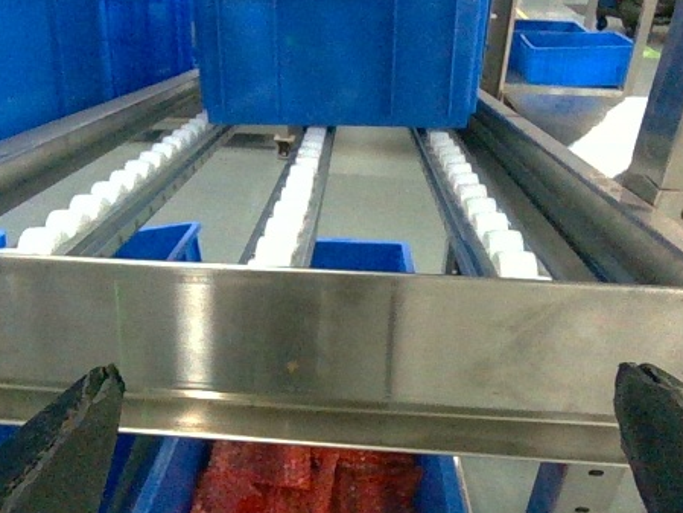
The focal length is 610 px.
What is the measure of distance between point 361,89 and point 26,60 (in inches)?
13.92

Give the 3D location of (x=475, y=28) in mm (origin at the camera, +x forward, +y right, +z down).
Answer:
(674, 145, -250)

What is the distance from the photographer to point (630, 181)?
0.41m

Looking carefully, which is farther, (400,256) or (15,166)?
(400,256)

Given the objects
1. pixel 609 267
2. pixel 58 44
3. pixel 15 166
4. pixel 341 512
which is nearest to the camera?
pixel 609 267

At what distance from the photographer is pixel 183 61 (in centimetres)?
105.0

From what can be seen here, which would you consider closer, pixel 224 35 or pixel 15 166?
pixel 15 166

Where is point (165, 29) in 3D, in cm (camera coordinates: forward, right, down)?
(95.3, -28.1, -36.1)

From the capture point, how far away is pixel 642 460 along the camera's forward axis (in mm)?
95

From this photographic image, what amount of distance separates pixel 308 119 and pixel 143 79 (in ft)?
1.00

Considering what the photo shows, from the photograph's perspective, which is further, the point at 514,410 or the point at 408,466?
the point at 408,466

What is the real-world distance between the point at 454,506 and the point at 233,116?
20.19 inches

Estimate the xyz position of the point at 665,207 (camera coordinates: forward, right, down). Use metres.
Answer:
(0.384, 0.198, -0.030)

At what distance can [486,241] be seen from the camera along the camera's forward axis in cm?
40.2

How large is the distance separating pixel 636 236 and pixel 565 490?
0.28 metres

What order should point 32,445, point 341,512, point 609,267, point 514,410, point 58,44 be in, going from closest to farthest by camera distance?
point 32,445
point 514,410
point 609,267
point 58,44
point 341,512

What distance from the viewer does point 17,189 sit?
1.553 feet

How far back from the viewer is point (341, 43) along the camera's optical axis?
0.69 m

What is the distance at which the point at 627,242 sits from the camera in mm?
371

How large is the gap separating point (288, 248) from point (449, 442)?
15.0 centimetres

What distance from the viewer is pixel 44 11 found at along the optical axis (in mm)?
593

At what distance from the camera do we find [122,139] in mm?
688

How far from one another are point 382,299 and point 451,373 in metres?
0.05
